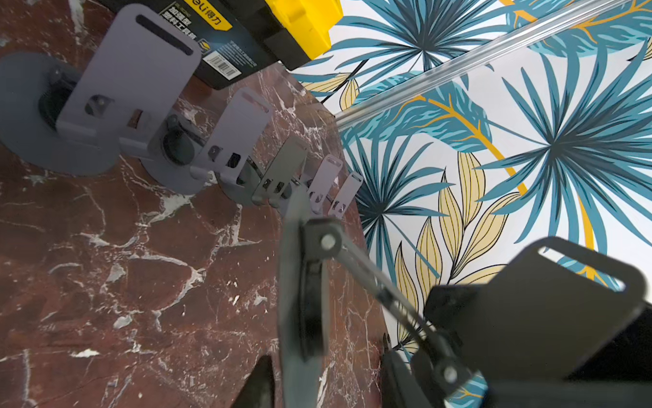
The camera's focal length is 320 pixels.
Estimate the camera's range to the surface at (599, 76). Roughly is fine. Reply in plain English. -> Roughly 68 centimeters from the viewpoint.
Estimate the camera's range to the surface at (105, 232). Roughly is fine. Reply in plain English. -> Roughly 24 centimeters from the viewpoint.
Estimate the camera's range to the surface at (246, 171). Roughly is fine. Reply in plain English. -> Roughly 39 centimeters from the viewpoint.
